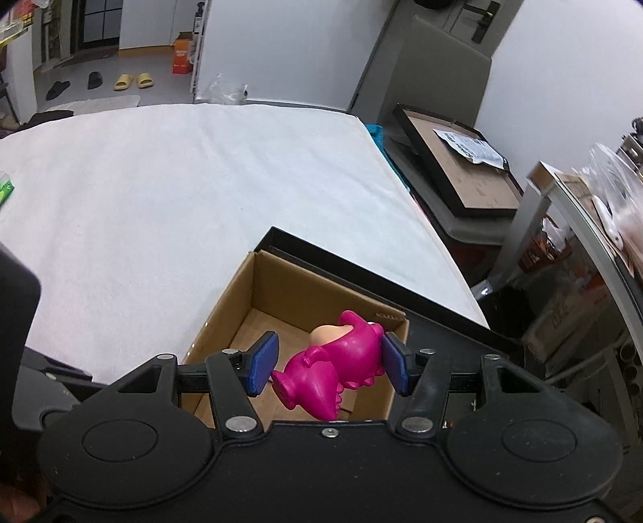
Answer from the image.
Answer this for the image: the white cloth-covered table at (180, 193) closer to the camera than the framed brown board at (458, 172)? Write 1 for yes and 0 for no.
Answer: 1
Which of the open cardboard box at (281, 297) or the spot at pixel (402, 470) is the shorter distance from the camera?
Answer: The spot at pixel (402, 470) is nearer.
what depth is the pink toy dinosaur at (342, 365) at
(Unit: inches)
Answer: Close to 4.7 in.
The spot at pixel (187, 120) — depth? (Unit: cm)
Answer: About 51.0 cm.
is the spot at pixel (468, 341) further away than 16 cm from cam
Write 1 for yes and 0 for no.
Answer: 1
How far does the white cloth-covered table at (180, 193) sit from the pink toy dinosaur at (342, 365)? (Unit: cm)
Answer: Roughly 38.4 cm in a straight line.
